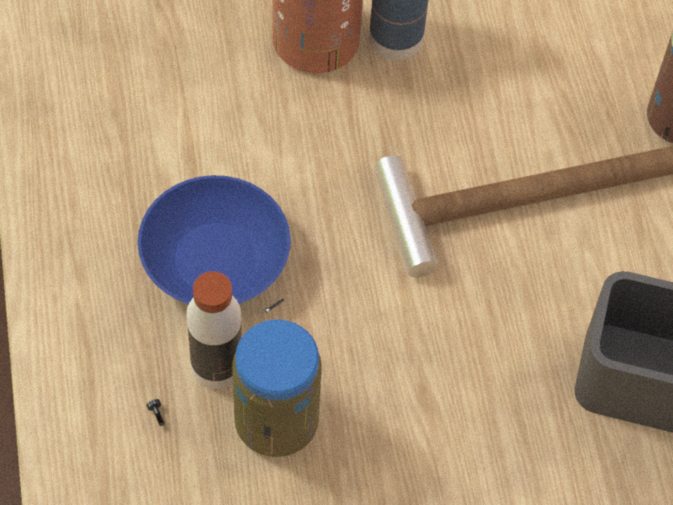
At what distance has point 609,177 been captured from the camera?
156.2 cm

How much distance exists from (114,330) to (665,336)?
1.531 feet

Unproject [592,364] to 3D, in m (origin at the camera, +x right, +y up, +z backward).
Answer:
(0.204, -0.090, -1.414)

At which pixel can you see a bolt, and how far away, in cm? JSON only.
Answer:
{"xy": [155, 407], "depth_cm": 145.2}

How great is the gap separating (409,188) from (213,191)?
171 mm

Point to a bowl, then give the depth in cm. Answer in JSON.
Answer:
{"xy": [214, 236], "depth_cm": 153.9}

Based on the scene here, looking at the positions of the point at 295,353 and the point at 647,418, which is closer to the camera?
the point at 295,353

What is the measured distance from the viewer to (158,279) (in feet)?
4.897

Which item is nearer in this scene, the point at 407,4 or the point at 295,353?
the point at 295,353

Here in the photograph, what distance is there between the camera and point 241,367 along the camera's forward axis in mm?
1347

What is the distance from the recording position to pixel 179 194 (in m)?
1.532

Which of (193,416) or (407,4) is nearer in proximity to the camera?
(193,416)

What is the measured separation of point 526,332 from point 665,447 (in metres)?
0.151

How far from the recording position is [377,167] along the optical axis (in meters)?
1.563

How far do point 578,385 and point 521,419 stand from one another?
0.055 meters

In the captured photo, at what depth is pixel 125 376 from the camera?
1.474 metres

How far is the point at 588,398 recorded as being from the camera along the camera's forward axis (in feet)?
4.779

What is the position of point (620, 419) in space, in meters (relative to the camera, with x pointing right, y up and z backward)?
(0.236, -0.139, -1.470)

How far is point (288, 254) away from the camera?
1538 millimetres
